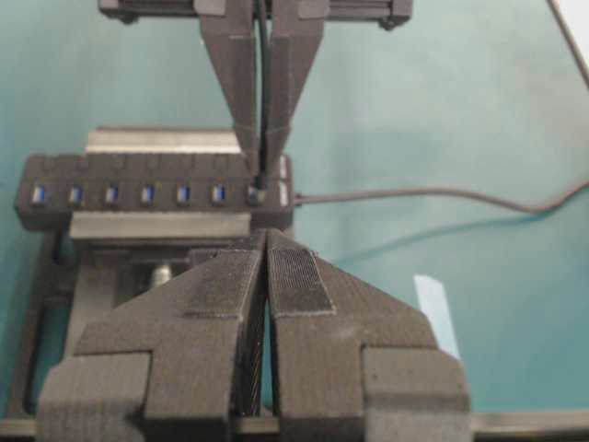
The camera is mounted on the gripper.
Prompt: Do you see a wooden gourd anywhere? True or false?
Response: False.

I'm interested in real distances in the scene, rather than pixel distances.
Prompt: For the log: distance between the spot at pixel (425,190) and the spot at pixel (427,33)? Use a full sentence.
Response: A straight line from the spot at pixel (425,190) to the spot at pixel (427,33) would be 21 cm long.

